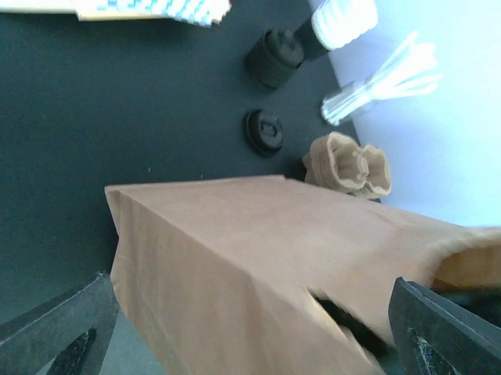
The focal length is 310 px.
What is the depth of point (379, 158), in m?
0.661
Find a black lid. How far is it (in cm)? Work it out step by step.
Position in the image: (263, 129)
Edges: (263, 111), (263, 155)
Apparent size = 155 − 111 = 44 px
Physical size ≈ 7.6 cm
Depth = focal length × physical size ÷ apparent size = 310 × 7.6 ÷ 44 = 53.5 cm
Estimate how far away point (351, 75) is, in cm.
82.1
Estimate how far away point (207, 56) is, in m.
0.510
